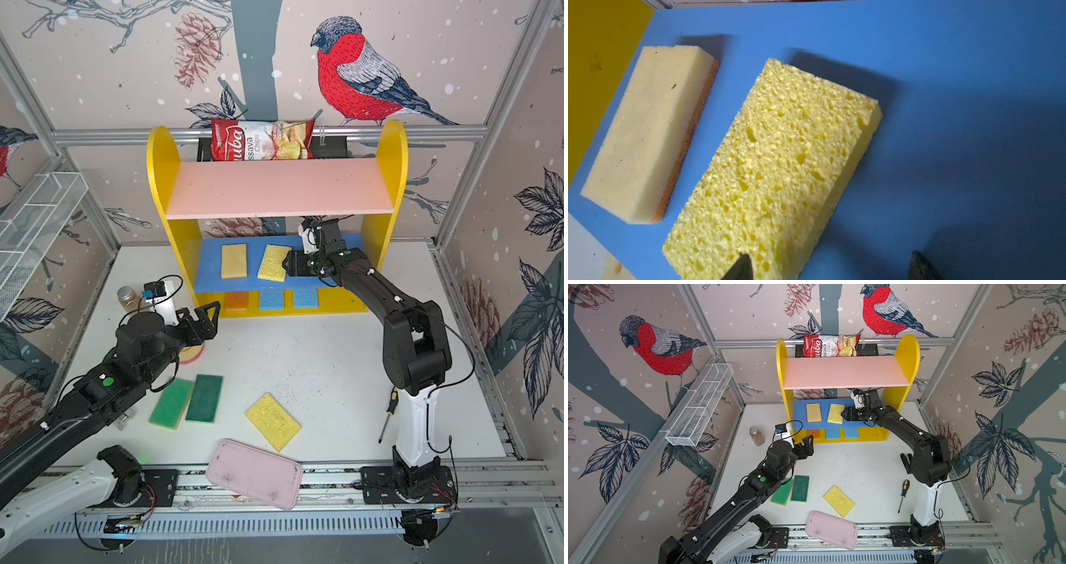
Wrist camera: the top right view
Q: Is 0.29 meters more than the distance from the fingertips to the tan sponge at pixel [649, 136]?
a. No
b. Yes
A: b
